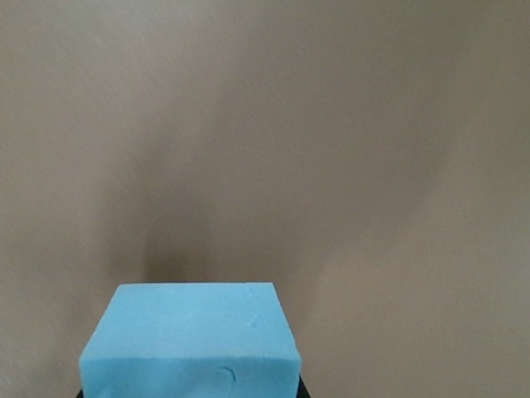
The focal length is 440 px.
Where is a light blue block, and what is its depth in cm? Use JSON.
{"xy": [191, 365], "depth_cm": 12.0}
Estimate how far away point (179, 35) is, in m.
0.174
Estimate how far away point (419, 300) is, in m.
0.216
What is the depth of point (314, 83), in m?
0.188
